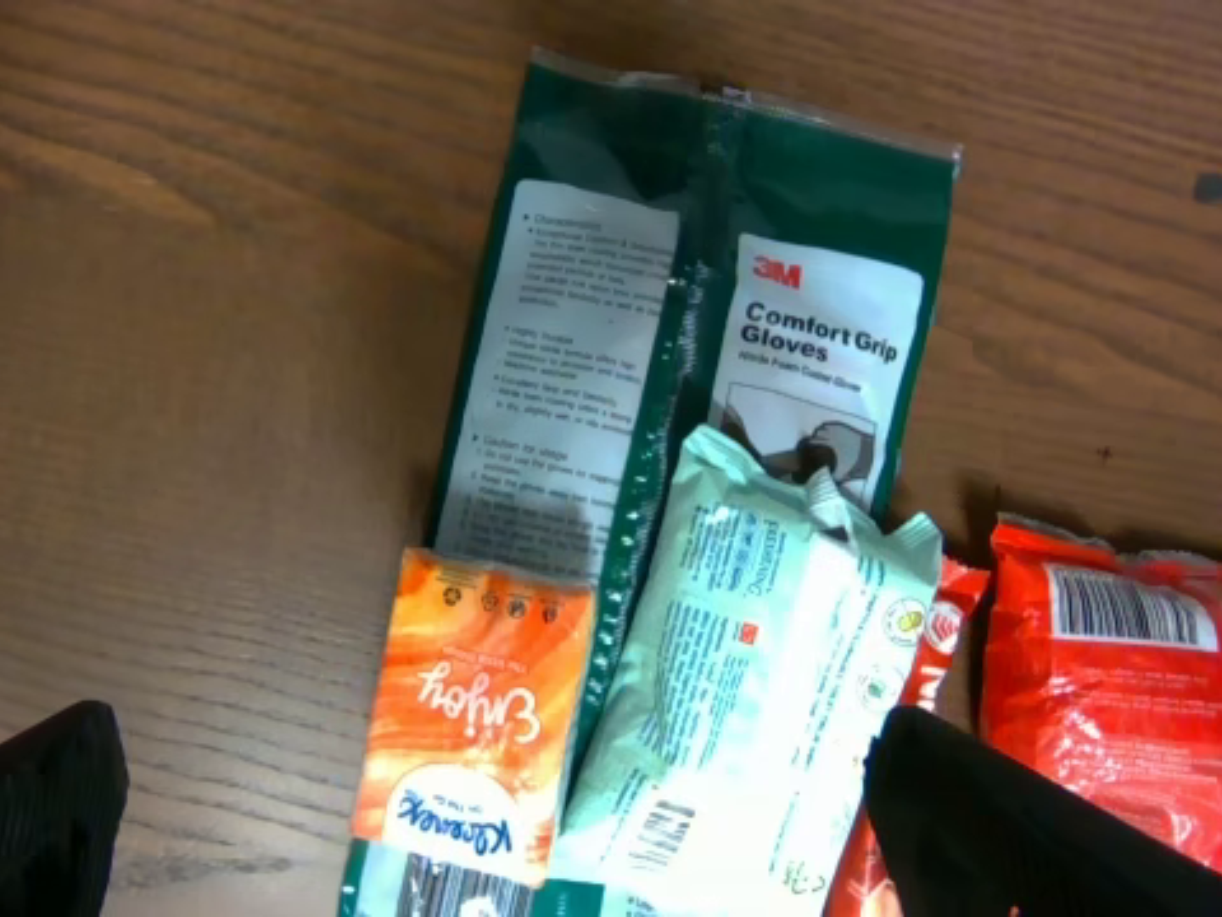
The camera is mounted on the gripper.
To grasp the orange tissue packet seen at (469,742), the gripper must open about 50 mm.
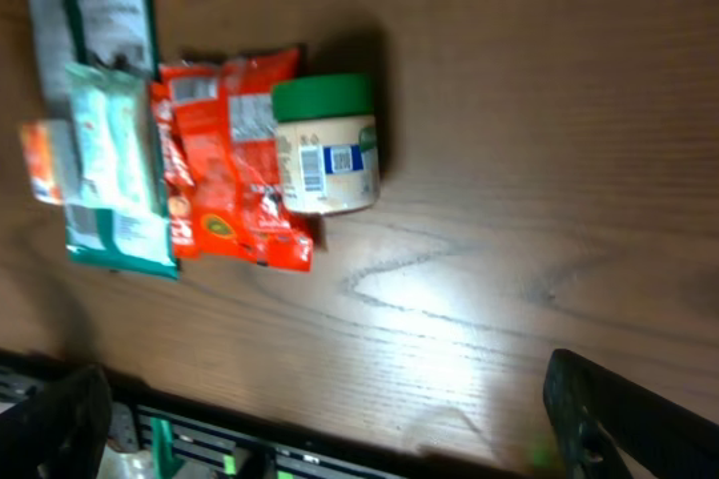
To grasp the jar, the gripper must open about 62 mm.
